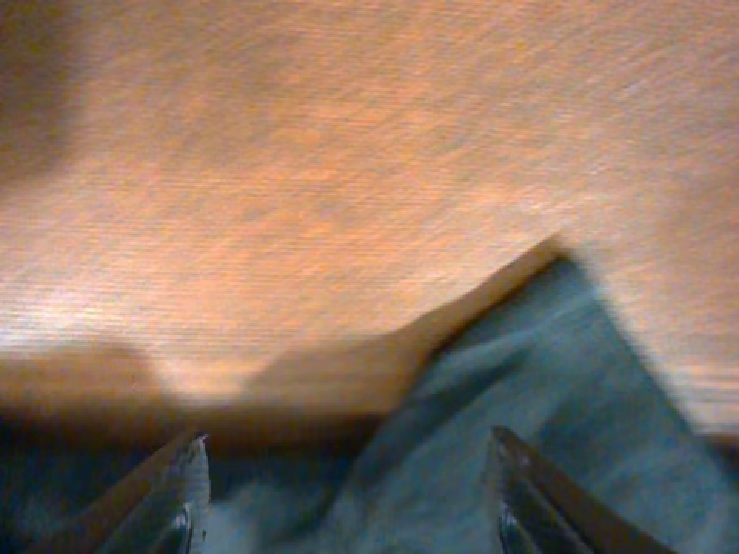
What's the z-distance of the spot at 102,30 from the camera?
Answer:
14.0 cm
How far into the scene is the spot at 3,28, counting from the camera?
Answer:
13.8 cm
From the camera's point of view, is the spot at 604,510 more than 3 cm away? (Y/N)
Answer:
Y
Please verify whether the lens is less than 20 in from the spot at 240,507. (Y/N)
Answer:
Y
